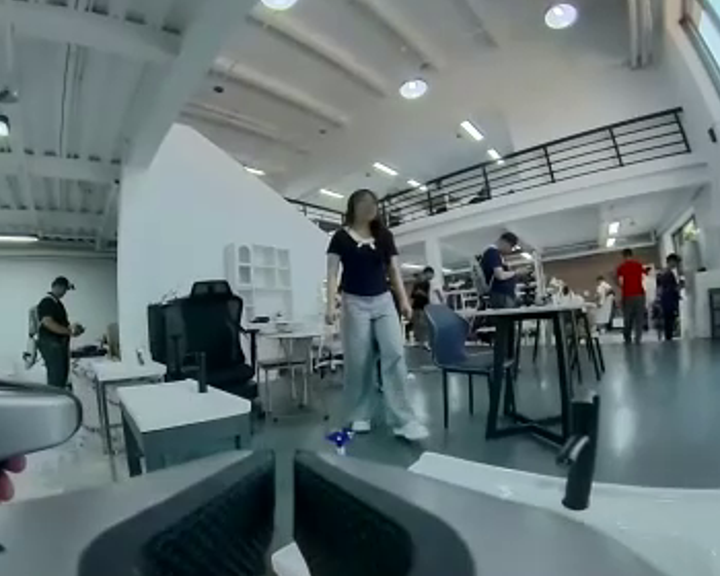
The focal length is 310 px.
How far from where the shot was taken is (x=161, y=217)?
306.0 centimetres

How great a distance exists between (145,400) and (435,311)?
5.905ft

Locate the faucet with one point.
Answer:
(579,451)

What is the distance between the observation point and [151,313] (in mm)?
2500

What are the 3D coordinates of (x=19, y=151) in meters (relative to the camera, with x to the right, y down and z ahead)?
(-3.010, -1.349, 1.659)

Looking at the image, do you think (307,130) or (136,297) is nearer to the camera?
(136,297)

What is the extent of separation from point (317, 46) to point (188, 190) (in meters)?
4.191

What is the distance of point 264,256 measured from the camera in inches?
169.66

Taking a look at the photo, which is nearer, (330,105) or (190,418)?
(190,418)

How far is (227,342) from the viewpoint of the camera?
2300mm

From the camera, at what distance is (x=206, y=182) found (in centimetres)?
376.0

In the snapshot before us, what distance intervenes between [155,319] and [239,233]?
195.7 centimetres

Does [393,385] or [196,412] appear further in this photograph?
[393,385]

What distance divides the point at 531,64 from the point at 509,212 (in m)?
2.960

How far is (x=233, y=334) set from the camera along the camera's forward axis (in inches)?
92.50

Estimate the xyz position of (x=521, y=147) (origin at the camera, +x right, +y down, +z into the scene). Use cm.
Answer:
(321.1, -270.9, 569.0)

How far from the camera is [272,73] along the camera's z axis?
19.138 feet

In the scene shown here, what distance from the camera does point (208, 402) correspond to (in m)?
1.094
